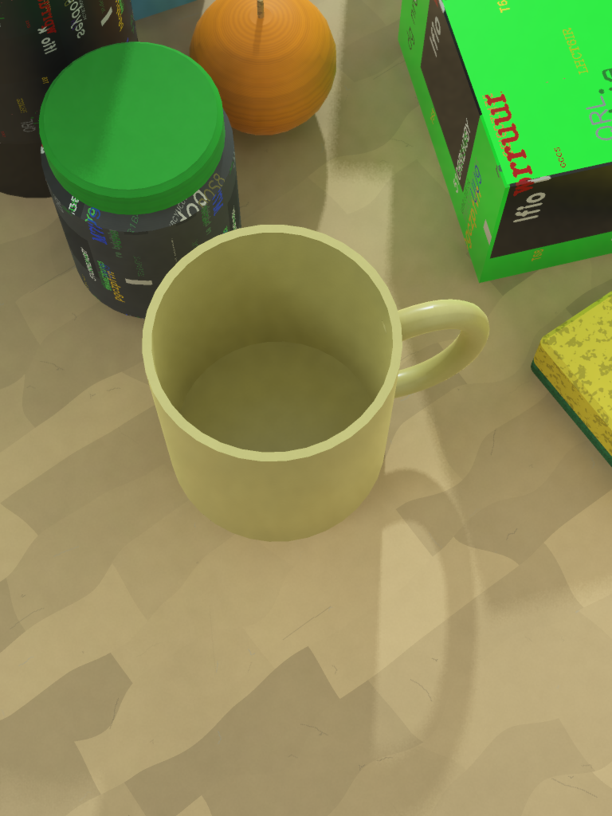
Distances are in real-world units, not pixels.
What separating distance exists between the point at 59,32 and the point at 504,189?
0.535 ft

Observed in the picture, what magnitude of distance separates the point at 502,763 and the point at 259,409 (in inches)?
6.17

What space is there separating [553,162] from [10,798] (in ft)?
0.952

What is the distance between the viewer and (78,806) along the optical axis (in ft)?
1.463

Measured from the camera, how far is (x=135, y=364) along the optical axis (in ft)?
1.662

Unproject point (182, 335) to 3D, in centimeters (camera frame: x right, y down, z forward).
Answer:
(-4.3, -2.5, 45.7)

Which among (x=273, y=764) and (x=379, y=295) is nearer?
(x=379, y=295)

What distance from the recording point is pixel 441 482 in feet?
1.604

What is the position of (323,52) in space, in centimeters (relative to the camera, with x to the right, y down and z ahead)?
(0.7, -13.9, 50.9)

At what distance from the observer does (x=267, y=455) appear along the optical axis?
1.303 ft

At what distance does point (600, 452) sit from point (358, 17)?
0.221 m

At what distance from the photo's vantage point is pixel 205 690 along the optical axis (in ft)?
1.510

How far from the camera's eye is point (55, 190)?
0.448 m

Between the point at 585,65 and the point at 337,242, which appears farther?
the point at 585,65

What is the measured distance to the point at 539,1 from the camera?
0.480 meters

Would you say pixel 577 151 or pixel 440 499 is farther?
pixel 440 499

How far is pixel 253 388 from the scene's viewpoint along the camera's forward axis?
49.9 cm
